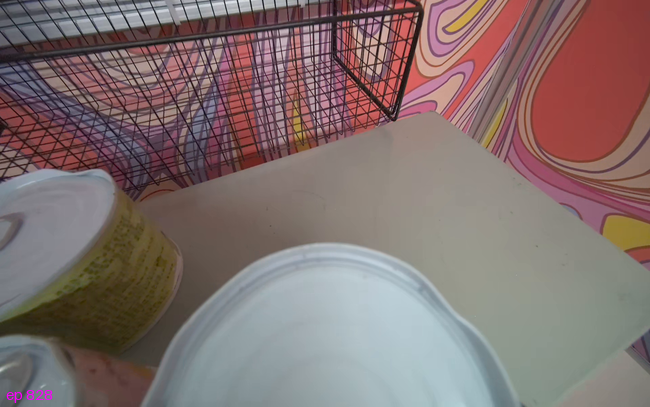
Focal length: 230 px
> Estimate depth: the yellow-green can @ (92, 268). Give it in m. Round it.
0.09
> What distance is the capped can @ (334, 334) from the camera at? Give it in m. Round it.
0.08
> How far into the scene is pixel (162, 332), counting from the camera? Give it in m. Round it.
0.13
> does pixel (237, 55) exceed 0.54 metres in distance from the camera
Nope
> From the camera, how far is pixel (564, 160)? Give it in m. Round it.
0.46
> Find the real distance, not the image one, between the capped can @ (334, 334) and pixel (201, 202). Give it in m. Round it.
0.15
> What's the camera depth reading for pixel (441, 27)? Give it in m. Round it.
0.39
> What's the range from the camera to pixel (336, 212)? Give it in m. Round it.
0.17
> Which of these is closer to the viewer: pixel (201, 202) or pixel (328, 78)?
pixel (201, 202)
